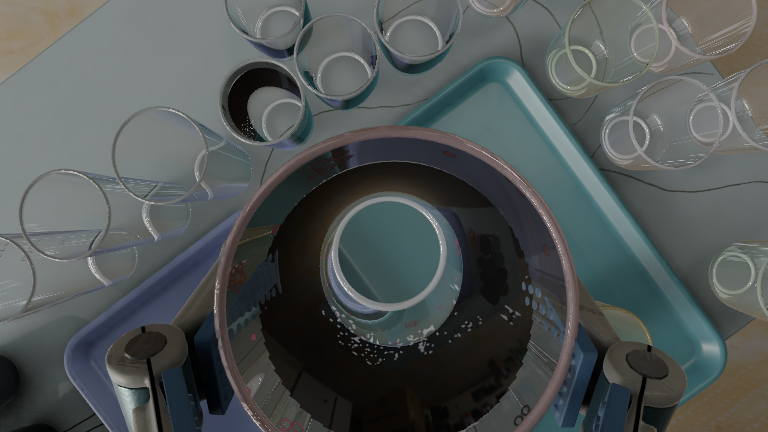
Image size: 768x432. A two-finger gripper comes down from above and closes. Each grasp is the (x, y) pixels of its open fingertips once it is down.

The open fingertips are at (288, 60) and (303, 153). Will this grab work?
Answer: Yes

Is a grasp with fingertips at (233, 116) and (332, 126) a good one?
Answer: No

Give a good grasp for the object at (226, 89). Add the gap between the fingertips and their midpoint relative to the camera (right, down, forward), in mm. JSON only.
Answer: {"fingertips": [[219, 82], [330, 100]], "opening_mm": 87, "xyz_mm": [-84, -97, 358]}

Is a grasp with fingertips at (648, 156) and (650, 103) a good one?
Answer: No

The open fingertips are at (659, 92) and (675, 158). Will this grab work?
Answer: No

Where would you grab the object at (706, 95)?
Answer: [[650, 76], [674, 176]]

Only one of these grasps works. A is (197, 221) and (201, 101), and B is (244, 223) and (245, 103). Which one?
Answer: A

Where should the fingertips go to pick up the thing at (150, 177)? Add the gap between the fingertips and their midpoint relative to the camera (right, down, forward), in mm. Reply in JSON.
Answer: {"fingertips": [[185, 217], [196, 106]], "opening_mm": 80, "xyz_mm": [-138, -39, 331]}

